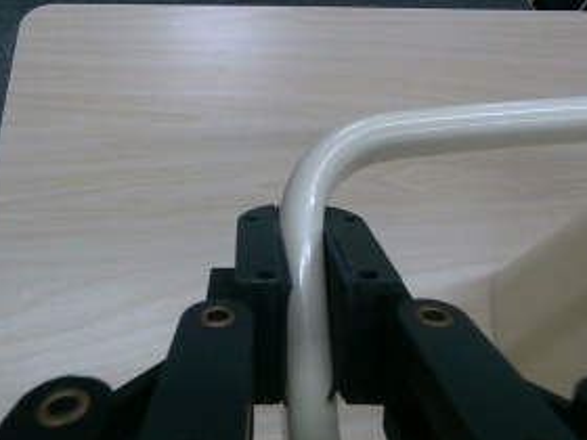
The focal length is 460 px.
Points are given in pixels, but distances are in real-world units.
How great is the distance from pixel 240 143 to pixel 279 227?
21.8 cm

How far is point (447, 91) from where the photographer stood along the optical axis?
0.358m

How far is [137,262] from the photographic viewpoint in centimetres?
25.6

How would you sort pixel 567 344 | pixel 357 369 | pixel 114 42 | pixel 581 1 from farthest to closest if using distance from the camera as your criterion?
pixel 581 1
pixel 114 42
pixel 567 344
pixel 357 369

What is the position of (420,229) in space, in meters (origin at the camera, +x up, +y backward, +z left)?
(-0.006, -0.298, -0.081)

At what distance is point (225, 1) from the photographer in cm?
128.3

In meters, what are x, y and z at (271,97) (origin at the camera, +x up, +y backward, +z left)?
(0.088, -0.326, 0.016)

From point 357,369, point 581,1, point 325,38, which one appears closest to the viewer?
point 357,369

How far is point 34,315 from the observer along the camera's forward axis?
233 mm

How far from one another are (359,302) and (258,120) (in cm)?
25.5

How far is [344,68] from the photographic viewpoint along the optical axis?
0.350 metres

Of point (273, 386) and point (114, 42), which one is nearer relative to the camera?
point (273, 386)

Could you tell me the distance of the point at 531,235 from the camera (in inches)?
12.26

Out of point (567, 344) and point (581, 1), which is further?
point (581, 1)

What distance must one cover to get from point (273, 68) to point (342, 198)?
0.117 m

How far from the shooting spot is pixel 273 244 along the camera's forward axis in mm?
88

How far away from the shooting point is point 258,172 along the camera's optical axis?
296mm

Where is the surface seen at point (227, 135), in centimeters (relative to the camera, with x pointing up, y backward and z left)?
(5.8, -30.5, 4.5)

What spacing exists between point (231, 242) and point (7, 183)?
0.141 metres

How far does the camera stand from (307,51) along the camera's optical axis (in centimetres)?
35.2

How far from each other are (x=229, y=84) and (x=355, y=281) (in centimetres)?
27.7

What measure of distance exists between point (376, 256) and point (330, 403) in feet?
0.089
